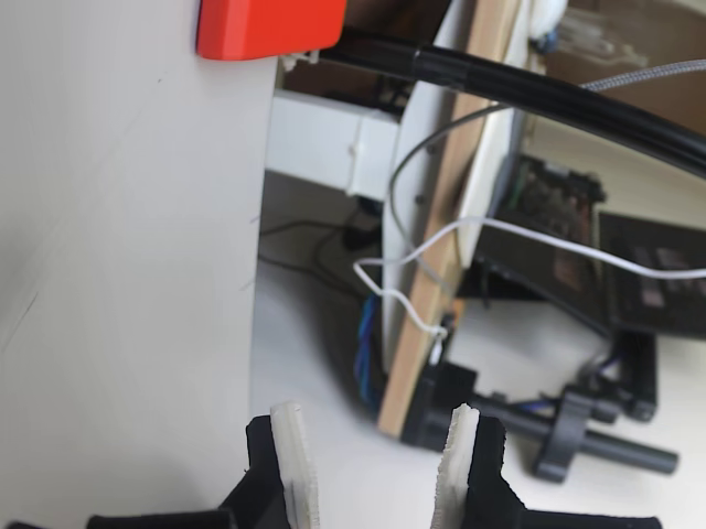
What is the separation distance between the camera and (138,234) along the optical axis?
271 mm

